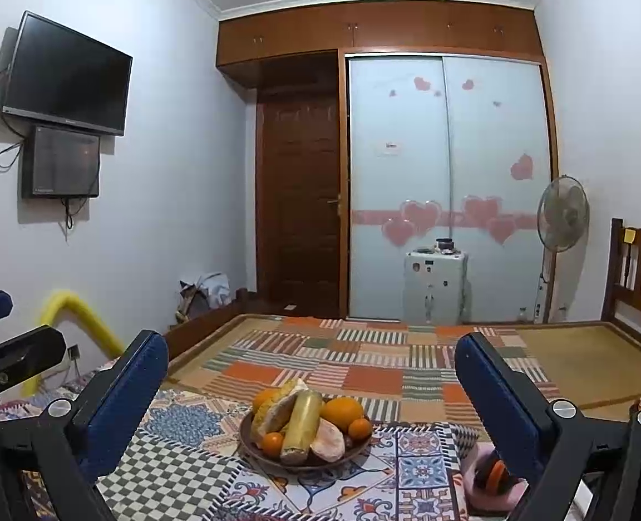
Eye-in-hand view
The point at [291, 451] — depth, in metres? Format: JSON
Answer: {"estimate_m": 0.38}
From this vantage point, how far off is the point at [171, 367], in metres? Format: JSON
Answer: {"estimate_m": 1.05}
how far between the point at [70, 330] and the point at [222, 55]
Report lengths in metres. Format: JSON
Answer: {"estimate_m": 2.29}
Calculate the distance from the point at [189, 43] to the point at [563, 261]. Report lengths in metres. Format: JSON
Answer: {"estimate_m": 2.92}
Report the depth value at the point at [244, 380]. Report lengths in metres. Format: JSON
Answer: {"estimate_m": 1.02}
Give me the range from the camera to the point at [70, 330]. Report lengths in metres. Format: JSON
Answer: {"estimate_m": 1.24}
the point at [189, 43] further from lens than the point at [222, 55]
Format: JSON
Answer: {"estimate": false}
